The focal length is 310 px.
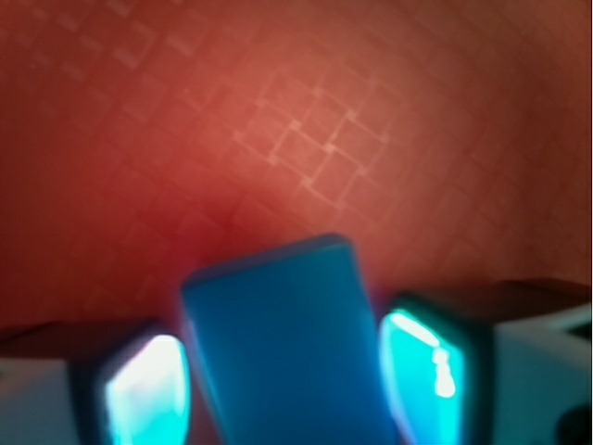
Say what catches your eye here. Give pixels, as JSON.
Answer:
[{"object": "blue block", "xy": [278, 324]}]

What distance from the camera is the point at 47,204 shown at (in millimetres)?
67

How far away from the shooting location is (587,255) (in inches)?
2.95

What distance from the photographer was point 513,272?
74 millimetres

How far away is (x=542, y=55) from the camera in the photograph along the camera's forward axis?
0.07 metres

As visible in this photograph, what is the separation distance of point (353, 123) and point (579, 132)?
6.4cm

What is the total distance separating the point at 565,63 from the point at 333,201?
2.97 inches

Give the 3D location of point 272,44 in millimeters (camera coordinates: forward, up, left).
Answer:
(68, 41, 2)

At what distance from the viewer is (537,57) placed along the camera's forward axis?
0.07 metres

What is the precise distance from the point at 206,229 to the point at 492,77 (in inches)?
3.10

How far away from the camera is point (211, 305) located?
5.2cm

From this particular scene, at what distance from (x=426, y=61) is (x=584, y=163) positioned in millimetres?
52

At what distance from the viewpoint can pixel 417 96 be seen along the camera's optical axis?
7.0 cm

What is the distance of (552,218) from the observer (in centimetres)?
7.4

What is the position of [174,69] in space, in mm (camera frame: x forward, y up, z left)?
(67, 35, 24)
